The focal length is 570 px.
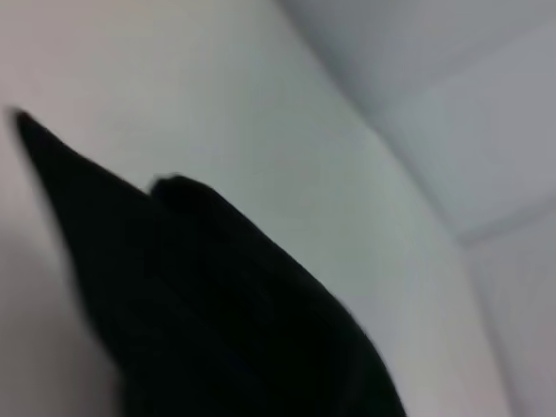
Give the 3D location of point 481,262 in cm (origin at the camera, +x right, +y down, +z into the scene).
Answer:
(39.2, 10.4, 112.4)

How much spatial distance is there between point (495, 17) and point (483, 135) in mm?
218

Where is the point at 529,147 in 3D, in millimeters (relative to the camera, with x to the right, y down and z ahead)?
(419, -101, 974)

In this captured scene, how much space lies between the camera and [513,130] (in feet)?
3.116

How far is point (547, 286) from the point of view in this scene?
1043mm

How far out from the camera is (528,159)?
3.256ft

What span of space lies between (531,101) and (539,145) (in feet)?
0.313

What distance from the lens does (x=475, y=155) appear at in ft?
3.269

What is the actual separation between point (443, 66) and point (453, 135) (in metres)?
0.142

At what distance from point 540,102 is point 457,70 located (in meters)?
0.148

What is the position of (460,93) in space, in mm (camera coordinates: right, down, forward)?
(283, -179, 902)

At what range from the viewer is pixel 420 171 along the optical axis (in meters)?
1.019

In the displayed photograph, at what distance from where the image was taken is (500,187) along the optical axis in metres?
1.047

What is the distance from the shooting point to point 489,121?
940 mm

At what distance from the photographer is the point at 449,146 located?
3.226ft

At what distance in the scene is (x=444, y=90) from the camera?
89.9cm
